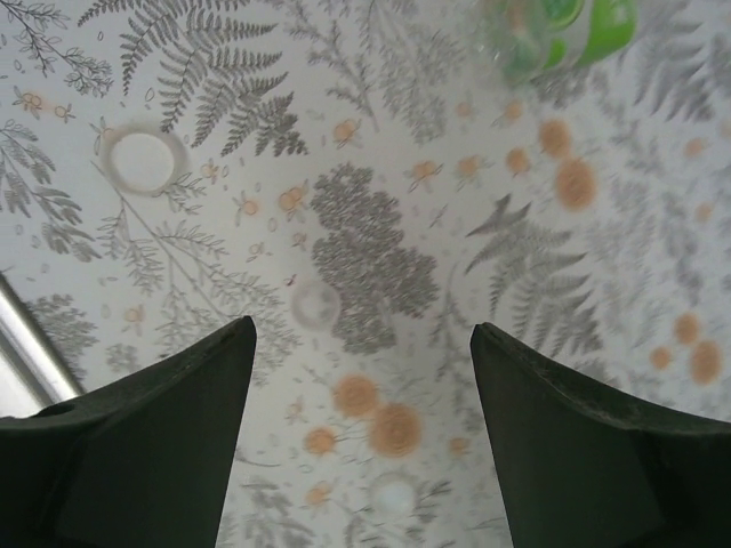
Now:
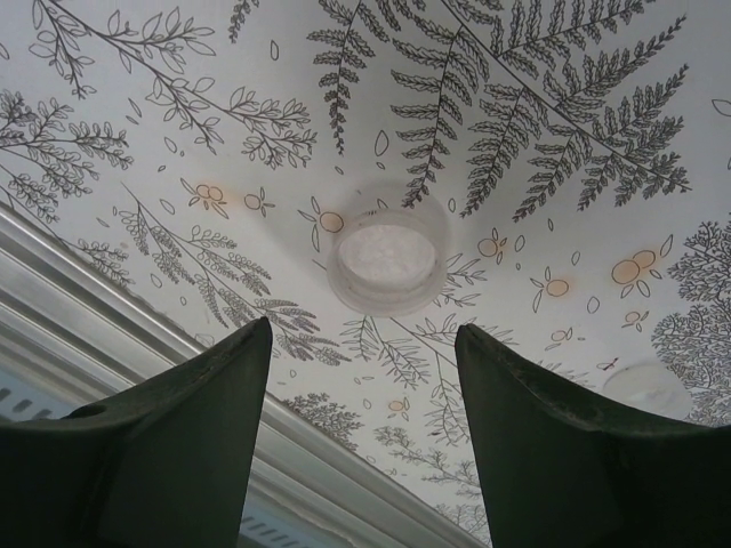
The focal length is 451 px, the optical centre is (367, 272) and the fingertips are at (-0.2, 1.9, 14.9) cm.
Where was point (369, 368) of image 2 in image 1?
[115, 267]
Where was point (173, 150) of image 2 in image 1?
[17, 68]
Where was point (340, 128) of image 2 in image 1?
[128, 81]
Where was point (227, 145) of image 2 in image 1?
[56, 74]
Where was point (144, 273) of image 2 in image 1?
out of view
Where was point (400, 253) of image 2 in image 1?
[152, 165]
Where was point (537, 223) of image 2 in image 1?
[234, 159]
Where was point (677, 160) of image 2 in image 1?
[299, 135]
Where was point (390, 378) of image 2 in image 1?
[130, 281]
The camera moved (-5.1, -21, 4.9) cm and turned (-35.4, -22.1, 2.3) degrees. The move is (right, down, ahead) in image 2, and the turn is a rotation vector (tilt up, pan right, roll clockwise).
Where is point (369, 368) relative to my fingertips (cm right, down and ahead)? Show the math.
In image 1: (115, 267)
Lens distortion: small
Corrected for the turn = (115, 267) rotated by (35.4, 22.1, -2.3) degrees = (281, -26)
Shift in y = -26 - 368 = -394 px
Pixels from centre = -26 - 272 = -298 px
Depth = (focal length × move down - pixels from centre × move ahead) / shift = (451 × (-21) - (-298) × 4.9) / (-394) = (-9471 - (-1460.2)) / (-394) = -8010.8 / (-394) = 20.3 cm
Right of the camera = (x - centre x) × depth / focal length = (369 - 367) × 20.3 / 451 = 0.1 cm
Down from the camera = (y - centre y) × depth / focal length = (368 - 272) × 20.3 / 451 = 4.3 cm
From the fingertips = (right, down, depth) - fingertips = (0.1, 4.3, 20.3) - (-0.2, 1.9, 14.9) = (0.3, 2.4, 5.4) cm
Would the fingertips close on that exact spot? no
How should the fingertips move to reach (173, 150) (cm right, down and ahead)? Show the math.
In image 1: (17, 68)
Lens distortion: small
Corrected for the turn = (17, 68) rotated by (35.4, 22.1, -2.3) degrees = (107, -309)
Shift in y = -309 - 150 = -459 px
Pixels from centre = -309 - 272 = -581 px
Depth = (focal length × move down - pixels from centre × move ahead) / shift = (451 × (-21) - (-581) × 4.9) / (-459) = (-9471 - (-2846.9)) / (-459) = -6624.1 / (-459) = 14.4 cm
Right of the camera = (x - centre x) × depth / focal length = (173 - 367) × 14.4 / 451 = -6.2 cm
Down from the camera = (y - centre y) × depth / focal length = (150 - 272) × 14.4 / 451 = -3.9 cm
From the fingertips = (right, down, depth) - fingertips = (-6.2, -3.9, 14.4) - (-0.2, 1.9, 14.9) = (-6.0, -5.8, -0.5) cm
Would the fingertips close on that exact spot? no
